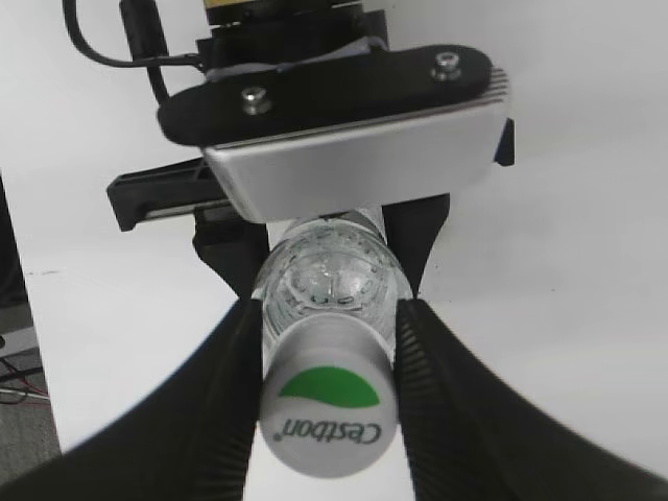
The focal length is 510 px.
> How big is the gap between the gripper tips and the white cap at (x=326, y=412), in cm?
About 1.8 centimeters.
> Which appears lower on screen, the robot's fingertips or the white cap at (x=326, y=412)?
The white cap at (x=326, y=412).
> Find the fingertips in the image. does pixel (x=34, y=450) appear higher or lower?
Lower.
